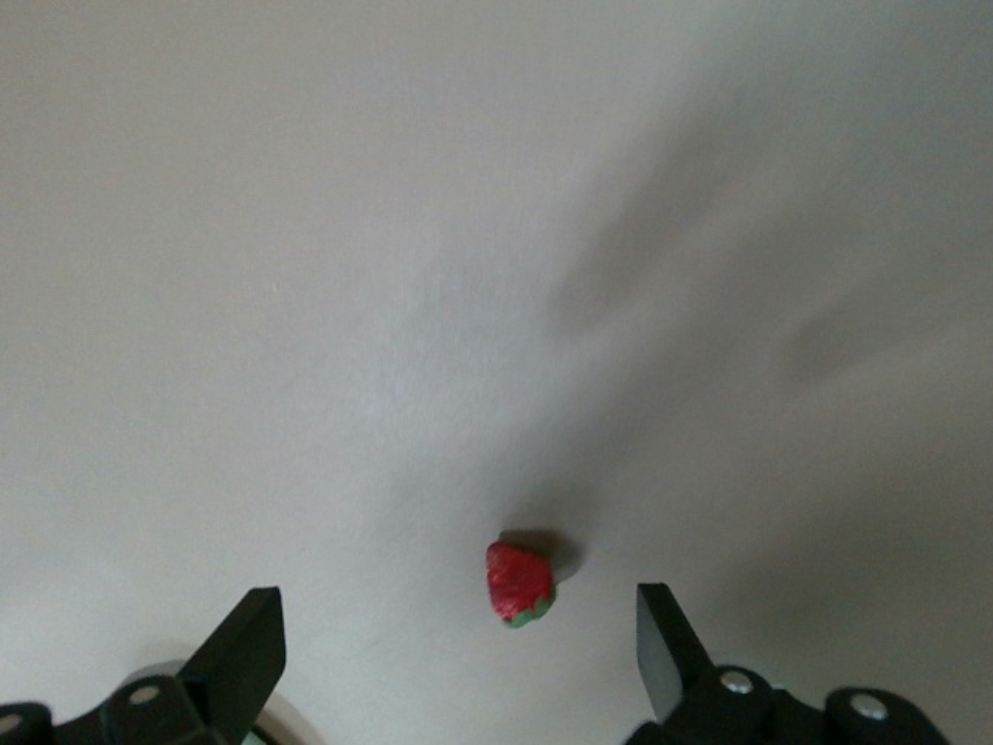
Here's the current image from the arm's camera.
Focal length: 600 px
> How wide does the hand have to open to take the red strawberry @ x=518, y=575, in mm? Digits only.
28
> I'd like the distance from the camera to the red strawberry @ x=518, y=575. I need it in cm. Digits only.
26.4
